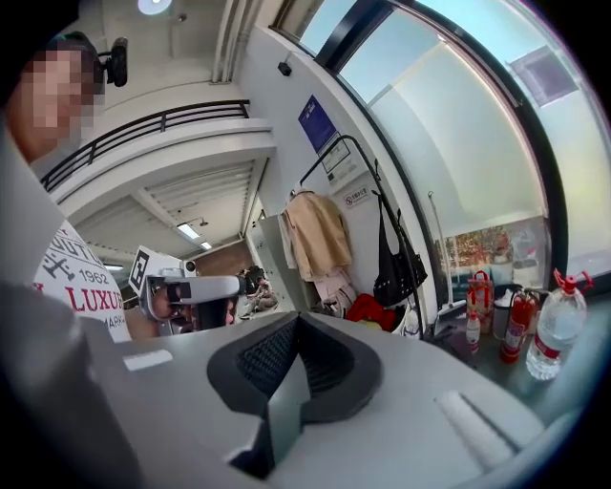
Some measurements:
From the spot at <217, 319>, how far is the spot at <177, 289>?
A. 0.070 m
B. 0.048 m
A
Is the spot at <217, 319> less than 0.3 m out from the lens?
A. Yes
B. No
A
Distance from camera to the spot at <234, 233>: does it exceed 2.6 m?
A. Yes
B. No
A
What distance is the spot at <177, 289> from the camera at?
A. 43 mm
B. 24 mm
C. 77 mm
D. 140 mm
D
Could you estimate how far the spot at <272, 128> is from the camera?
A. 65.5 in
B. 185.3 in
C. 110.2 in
A
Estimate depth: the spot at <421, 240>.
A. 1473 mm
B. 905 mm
B
